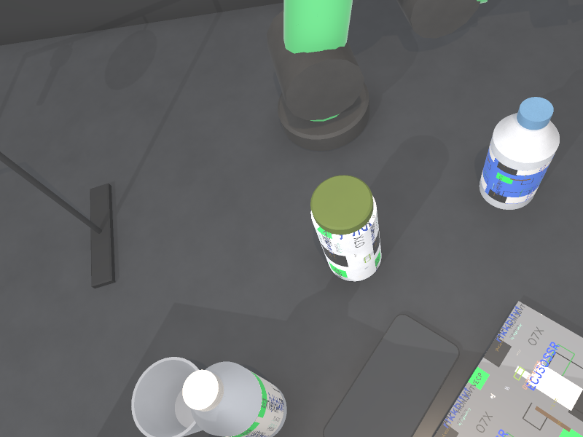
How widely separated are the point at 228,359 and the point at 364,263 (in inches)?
7.79

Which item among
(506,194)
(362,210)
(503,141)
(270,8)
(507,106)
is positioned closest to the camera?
(362,210)

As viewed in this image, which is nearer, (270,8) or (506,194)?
(506,194)

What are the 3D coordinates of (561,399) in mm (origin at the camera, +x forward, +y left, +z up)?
(460, -262, -176)

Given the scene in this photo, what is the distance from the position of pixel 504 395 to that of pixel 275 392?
23.0cm

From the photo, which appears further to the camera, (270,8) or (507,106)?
(270,8)

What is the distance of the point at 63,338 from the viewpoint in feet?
2.026

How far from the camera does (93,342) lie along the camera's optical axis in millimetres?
606

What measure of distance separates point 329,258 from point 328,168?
16.7cm

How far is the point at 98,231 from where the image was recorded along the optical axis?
663 millimetres

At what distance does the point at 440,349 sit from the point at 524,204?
0.204 metres

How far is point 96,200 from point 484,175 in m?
0.532

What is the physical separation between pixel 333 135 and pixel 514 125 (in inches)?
9.10

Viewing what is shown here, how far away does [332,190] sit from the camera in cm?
46.4

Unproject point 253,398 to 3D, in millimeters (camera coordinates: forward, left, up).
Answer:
(410, 33, -156)

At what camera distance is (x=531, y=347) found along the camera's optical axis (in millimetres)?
486

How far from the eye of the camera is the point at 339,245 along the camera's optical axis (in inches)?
18.62

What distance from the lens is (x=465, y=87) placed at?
2.183ft

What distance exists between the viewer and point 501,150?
49.2 cm

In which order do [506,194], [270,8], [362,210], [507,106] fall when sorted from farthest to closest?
[270,8] > [507,106] > [506,194] > [362,210]

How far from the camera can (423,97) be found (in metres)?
0.672

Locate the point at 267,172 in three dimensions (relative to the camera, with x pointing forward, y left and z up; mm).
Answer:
(669, 33, 64)

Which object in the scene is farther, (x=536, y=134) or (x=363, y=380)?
(x=363, y=380)
